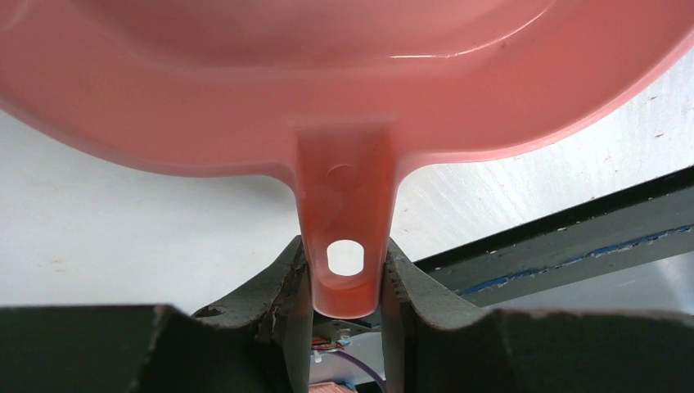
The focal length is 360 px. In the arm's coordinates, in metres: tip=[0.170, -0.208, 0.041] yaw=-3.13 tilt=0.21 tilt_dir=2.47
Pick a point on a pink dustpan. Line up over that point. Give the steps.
Pink dustpan: at (326, 94)
Where the gripper would land: (346, 202)
Error right in the picture ~ -0.005 m
Error up in the picture ~ 0.071 m
Picture right, in the arm's axes = (cos(yaw), sin(yaw)) = (cos(-3.13), sin(-3.13)) = (-1.000, -0.012)
Picture up, in the arm's axes = (-sin(yaw), cos(yaw)) = (0.012, -1.000)
Move = error right * picture right + error up * picture up = -0.005 * (-1.000, -0.012) + 0.071 * (0.012, -1.000) = (0.006, -0.071) m
Target = tip + move = (0.170, -0.208) + (0.006, -0.071) = (0.176, -0.279) m
Length of the move = sqrt(0.006**2 + (-0.071)**2) = 0.071 m
Lined up before the move (within 0.02 m)? 0.071 >= 0.02, so no
